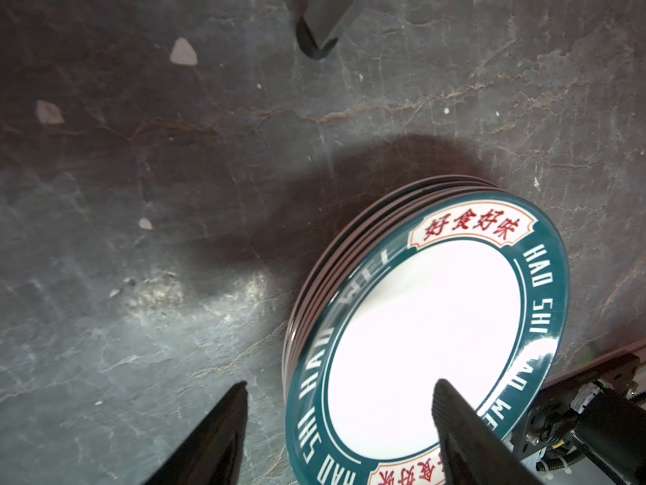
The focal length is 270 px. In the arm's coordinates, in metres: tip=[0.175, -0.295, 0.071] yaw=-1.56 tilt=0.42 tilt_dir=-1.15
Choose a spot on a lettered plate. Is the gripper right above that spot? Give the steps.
Lettered plate: at (449, 305)
Spot straight below the gripper: (323, 357)
Error right in the picture ≈ 0.087 m
Error up in the picture ≈ -0.007 m (as if seen from straight overhead; perspective puts the point's pixel above the landing spot)
Picture right, in the arm's axes = (cos(yaw), sin(yaw)) = (cos(-1.56), sin(-1.56)) = (0.011, -1.000)
Picture up, in the arm's axes = (-sin(yaw), cos(yaw)) = (1.000, 0.011)
Move = error right × picture right + error up × picture up = 0.087 × (0.011, -1.000) + (-0.007) × (1.000, 0.011) = (-0.006, -0.087) m
New position = tip + move = (0.175, -0.295) + (-0.006, -0.087) = (0.169, -0.382) m
Distance to move = √((-0.006)² + (-0.087)²) = 0.087 m
Lined up (within 0.02 m)? 0.087 ≥ 0.02, so no
